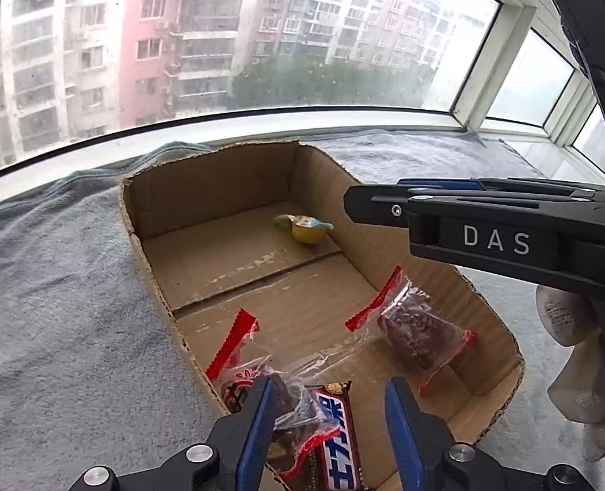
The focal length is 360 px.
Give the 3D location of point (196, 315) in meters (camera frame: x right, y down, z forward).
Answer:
(-0.071, 0.045, 0.227)

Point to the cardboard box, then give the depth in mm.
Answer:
[487, 316], 207 mm

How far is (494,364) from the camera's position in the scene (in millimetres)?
203

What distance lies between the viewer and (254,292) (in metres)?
0.253

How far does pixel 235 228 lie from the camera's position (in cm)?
29.8

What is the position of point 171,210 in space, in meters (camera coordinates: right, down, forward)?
(-0.104, -0.030, 0.270)

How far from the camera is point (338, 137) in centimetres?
48.1

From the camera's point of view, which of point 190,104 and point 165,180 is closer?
point 165,180

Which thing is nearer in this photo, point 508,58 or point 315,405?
point 315,405

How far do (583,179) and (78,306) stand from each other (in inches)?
48.39

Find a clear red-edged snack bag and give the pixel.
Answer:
(289, 400)

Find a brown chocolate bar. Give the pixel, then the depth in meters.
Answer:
(338, 448), 0.158 meters

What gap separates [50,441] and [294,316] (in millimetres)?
185

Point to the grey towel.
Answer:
(21, 305)

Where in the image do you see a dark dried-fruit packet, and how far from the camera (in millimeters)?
[421, 330], 208 millimeters

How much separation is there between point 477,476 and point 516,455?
0.660 ft

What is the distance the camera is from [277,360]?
216mm

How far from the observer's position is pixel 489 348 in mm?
206

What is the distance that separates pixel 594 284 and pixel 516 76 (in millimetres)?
939

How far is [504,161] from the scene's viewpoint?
634mm

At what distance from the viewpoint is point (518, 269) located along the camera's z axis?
8.3 centimetres

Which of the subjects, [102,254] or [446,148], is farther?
[446,148]
